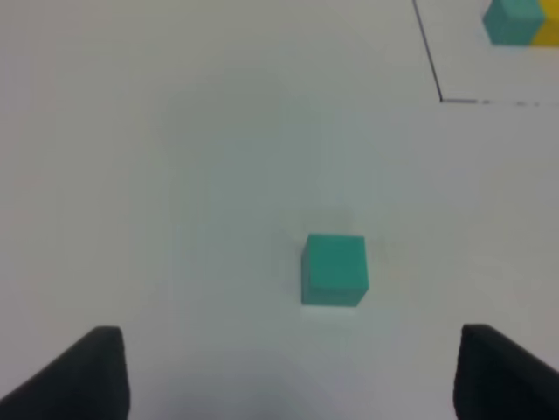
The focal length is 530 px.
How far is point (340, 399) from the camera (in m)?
0.349
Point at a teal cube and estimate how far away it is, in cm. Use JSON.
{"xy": [334, 277], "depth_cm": 35.4}
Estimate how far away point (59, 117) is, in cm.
45.1
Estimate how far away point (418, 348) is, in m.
0.373
